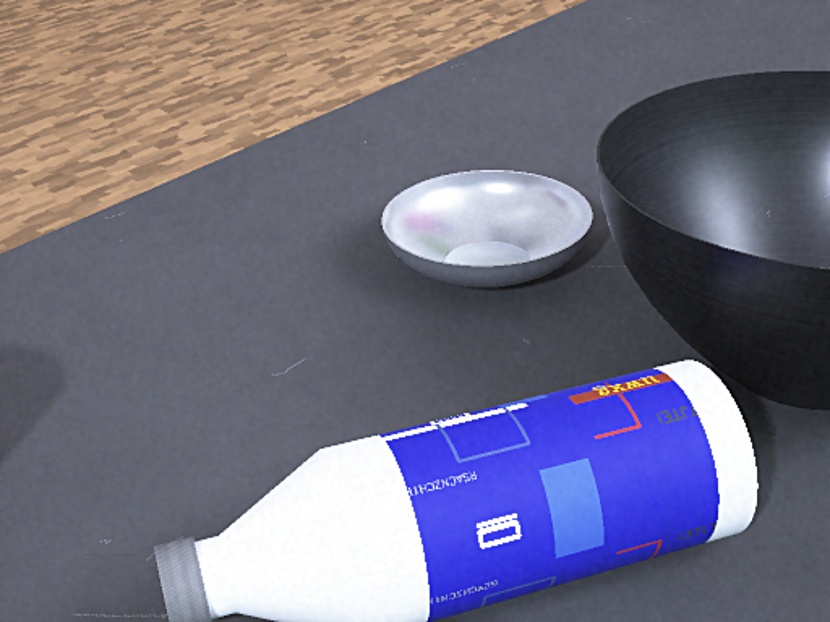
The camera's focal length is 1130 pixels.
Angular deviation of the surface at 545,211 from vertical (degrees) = 48
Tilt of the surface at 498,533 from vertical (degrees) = 26
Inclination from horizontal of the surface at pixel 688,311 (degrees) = 65
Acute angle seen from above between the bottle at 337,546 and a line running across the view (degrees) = 18
